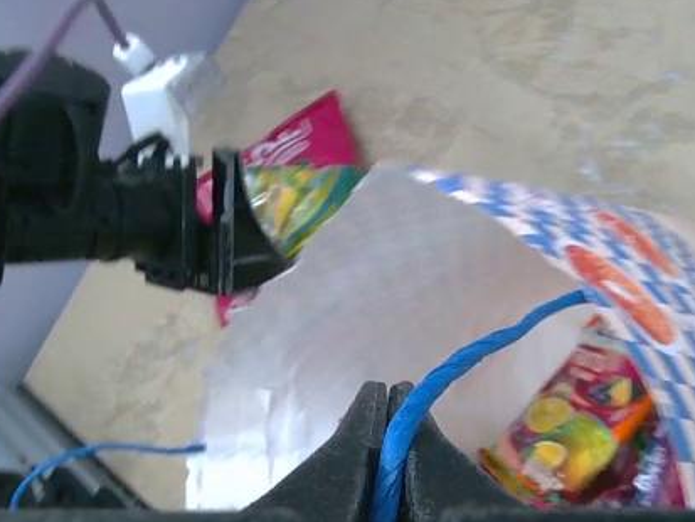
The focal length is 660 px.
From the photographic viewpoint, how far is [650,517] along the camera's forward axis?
31 mm

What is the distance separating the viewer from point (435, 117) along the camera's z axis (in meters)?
0.654

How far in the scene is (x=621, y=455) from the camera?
35.2 cm

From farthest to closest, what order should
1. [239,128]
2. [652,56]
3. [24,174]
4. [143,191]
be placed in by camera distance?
[239,128], [652,56], [143,191], [24,174]

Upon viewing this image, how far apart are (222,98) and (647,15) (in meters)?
0.488

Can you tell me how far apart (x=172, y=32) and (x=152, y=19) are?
0.031 meters

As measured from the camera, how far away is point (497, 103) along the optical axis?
2.042 feet

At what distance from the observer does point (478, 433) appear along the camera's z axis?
1.613ft

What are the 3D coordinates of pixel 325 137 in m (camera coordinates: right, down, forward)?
(-0.020, -0.118, 0.655)

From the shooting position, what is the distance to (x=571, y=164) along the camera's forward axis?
0.558 m

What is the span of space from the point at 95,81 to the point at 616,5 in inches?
17.96

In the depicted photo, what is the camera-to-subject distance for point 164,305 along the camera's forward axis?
2.460ft

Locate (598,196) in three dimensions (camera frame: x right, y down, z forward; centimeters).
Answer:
(20.5, -5.3, 53.4)

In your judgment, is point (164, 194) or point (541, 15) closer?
point (164, 194)

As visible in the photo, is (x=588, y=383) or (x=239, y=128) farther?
(x=239, y=128)

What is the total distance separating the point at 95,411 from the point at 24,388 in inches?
5.88

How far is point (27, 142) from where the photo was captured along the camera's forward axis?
0.361m
